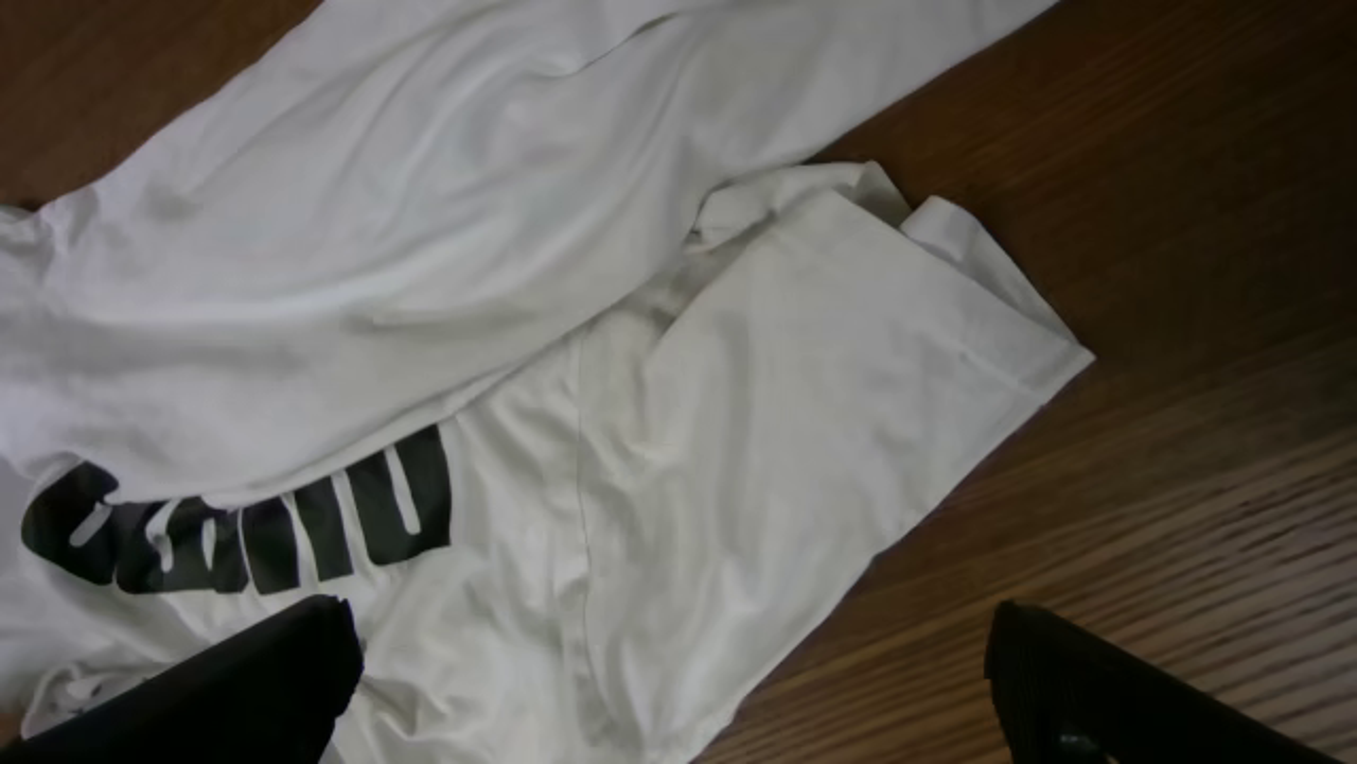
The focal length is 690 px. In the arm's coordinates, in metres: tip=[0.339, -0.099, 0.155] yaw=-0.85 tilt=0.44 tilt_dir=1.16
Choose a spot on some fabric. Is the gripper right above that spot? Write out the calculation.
Fabric: at (590, 548)
Where the gripper would land: (760, 461)
Offset right in the picture ≈ -0.066 m
Offset up in the picture ≈ -0.038 m
Picture right, in the arm's axes = (cos(yaw), sin(yaw)) = (cos(-0.85), sin(-0.85)) = (0.660, -0.751)
Picture up, in the arm's axes = (-sin(yaw), cos(yaw)) = (0.751, 0.660)
Move = offset right * picture right + offset up * picture up = -0.066 * (0.660, -0.751) + (-0.038) * (0.751, 0.660) = (-0.072, 0.024) m
Target = tip + move = (0.339, -0.099) + (-0.072, 0.024) = (0.267, -0.075) m
Distance to move = sqrt((-0.072)^2 + 0.024^2) = 0.076 m
Lined up (within 0.02 m)? 0.076 >= 0.02, so no
